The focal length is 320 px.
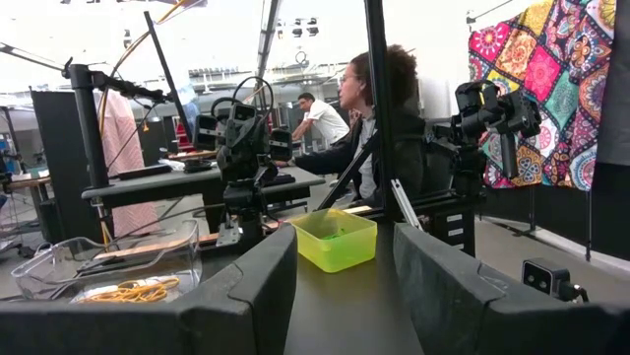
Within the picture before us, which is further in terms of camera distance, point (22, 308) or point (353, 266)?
point (353, 266)

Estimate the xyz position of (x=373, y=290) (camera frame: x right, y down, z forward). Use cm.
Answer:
(8.7, 17.2, 50.0)

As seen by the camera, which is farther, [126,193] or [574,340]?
[126,193]

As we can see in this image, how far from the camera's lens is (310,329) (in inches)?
16.59

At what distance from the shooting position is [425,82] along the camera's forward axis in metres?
3.804

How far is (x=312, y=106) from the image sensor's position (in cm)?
454.2

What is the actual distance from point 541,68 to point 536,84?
0.112 m

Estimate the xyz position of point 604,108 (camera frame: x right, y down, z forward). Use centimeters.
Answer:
(168.6, -42.2, 185.4)

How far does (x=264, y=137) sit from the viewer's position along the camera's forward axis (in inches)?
23.18

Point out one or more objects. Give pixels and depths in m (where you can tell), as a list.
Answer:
- white shirt (317, 121): 4.579 m
- black table (340, 320): 0.433 m
- patterned quilt (551, 90): 2.182 m
- clear basket (59, 271)
- yellow-green basket (337, 240): 0.561 m

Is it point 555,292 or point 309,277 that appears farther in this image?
point 309,277

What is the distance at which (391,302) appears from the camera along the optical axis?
46.1cm

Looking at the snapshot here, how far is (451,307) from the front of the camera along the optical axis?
6.9 cm

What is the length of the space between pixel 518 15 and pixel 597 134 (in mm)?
1101

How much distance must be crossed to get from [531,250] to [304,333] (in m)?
2.543

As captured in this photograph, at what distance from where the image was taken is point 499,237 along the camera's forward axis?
2675 mm

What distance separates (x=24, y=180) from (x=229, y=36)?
122.15 inches

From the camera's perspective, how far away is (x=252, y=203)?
728mm
